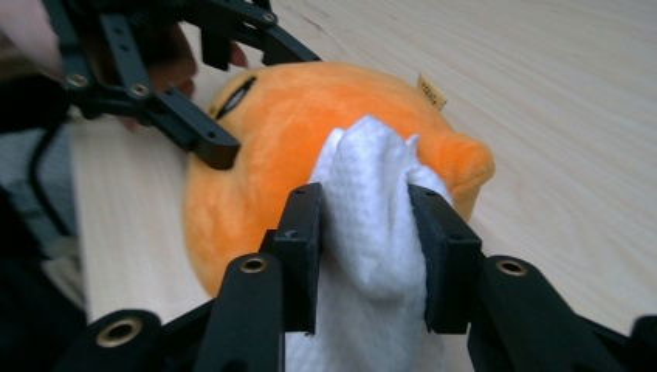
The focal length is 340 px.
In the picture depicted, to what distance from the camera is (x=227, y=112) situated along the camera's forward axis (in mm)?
152

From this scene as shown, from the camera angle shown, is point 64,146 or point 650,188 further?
point 64,146

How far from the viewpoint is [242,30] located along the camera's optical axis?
0.607 feet

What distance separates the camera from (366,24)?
0.375 m

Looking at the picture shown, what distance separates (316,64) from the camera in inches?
6.01

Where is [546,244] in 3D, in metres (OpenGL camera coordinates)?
(0.120, -0.032, -0.183)

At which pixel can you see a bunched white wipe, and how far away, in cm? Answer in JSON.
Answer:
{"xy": [372, 210], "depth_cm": 8.3}

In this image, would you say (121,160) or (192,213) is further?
(121,160)

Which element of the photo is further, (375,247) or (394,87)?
(394,87)

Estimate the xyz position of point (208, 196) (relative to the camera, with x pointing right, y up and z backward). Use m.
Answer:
(-0.050, -0.004, -0.140)

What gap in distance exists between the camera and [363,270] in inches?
3.13

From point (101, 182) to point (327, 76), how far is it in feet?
0.633

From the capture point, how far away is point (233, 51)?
0.700 feet

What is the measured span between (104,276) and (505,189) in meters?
0.243

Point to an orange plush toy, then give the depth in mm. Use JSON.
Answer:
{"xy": [310, 117], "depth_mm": 132}

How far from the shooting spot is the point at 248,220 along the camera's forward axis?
0.113 metres

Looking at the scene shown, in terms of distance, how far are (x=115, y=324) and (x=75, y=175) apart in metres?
0.247

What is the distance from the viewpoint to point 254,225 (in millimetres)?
111

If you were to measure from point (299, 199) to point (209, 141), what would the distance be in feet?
0.215
